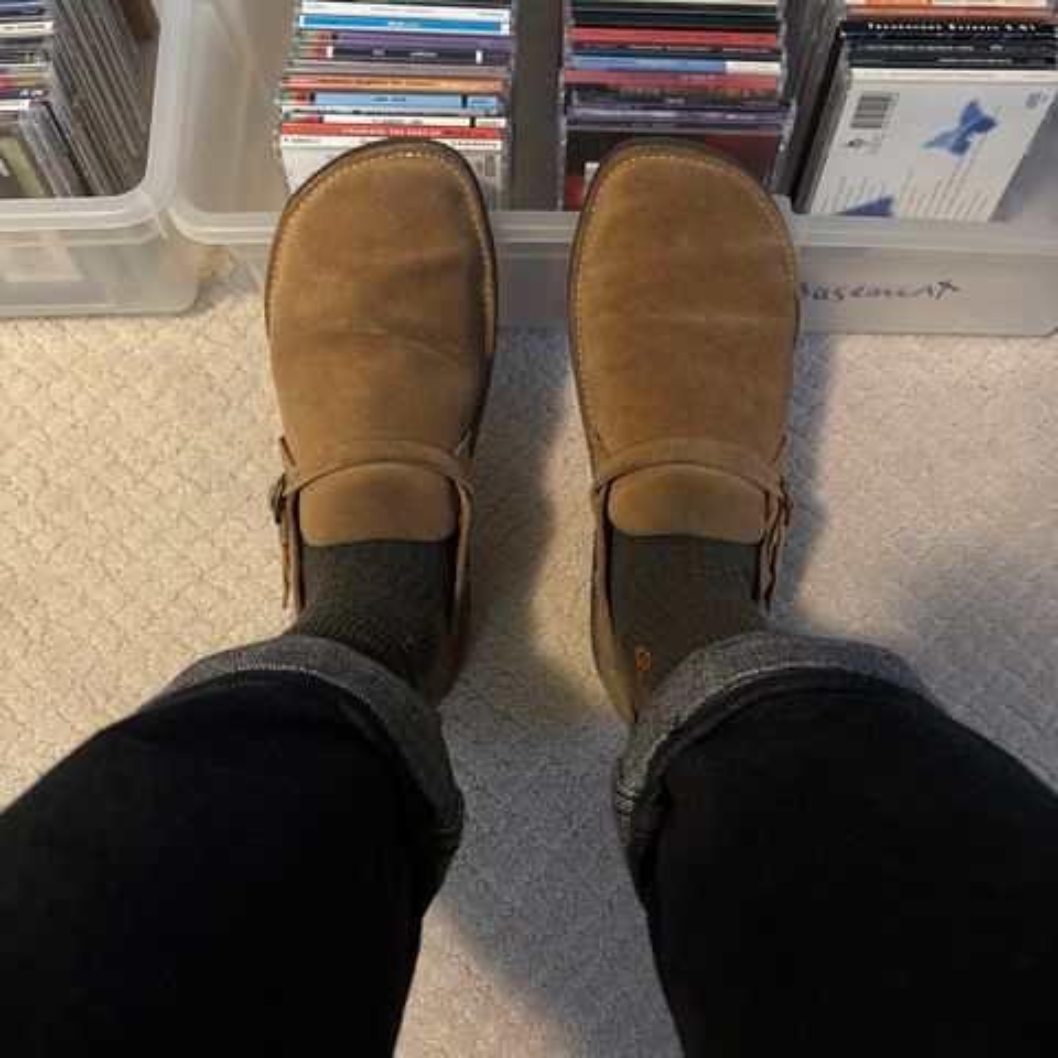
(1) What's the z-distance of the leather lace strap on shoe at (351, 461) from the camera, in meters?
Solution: about 0.759 m
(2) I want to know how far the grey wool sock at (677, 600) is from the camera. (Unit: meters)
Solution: about 0.742 m
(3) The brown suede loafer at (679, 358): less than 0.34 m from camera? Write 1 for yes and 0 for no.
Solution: 0
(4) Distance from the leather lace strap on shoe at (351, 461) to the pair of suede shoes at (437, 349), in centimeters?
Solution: about 7.4 cm
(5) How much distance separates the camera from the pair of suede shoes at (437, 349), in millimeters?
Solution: about 790 mm
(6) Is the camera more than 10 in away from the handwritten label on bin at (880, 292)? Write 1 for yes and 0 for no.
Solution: 1
